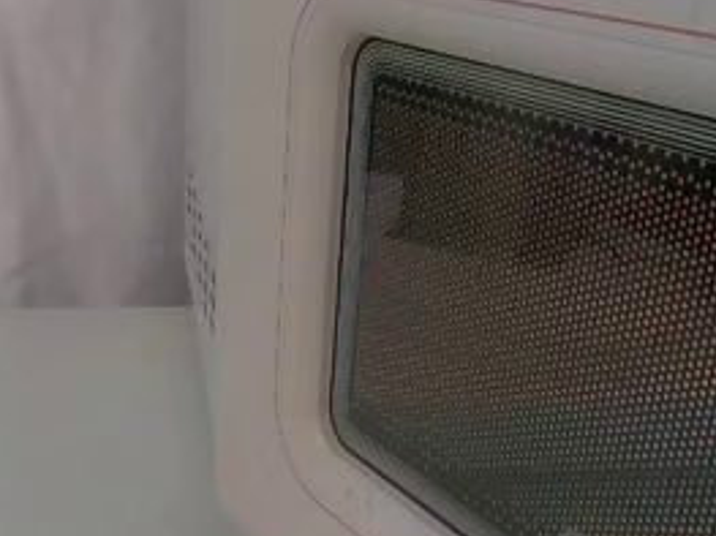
> Camera distance of point x=453, y=235, in cm? Roughly is fine. Tell me briefly.
Looking through the camera, point x=453, y=235 is about 28 centimeters away.
> Camera distance of point x=428, y=254, in cm? Roughly is fine. Tell me briefly.
Looking through the camera, point x=428, y=254 is about 29 centimeters away.
> Camera distance of point x=164, y=123, in cm? Roughly is fine. Tell me briefly.
Looking through the camera, point x=164, y=123 is about 66 centimeters away.
